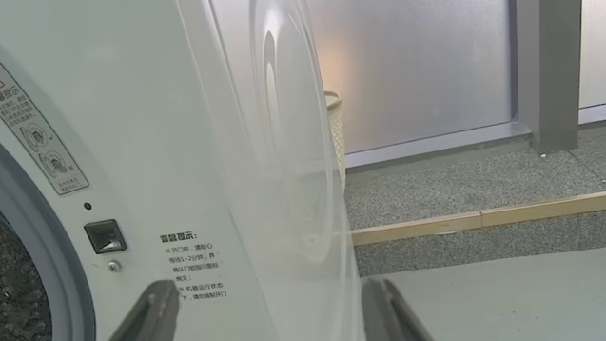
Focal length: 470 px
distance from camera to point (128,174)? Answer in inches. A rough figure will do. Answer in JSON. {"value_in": 10}
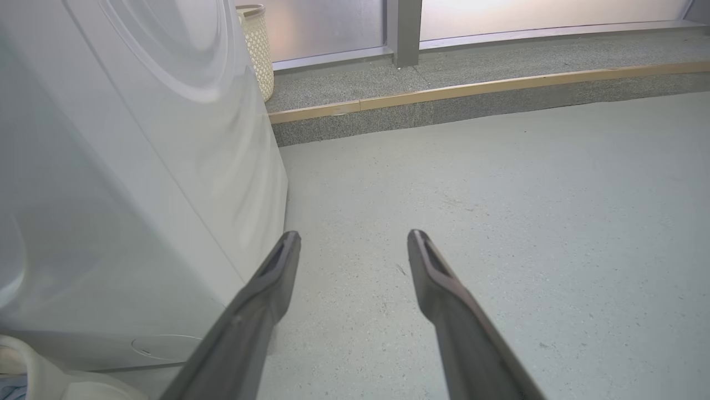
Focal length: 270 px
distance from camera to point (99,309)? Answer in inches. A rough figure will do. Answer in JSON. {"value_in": 11}
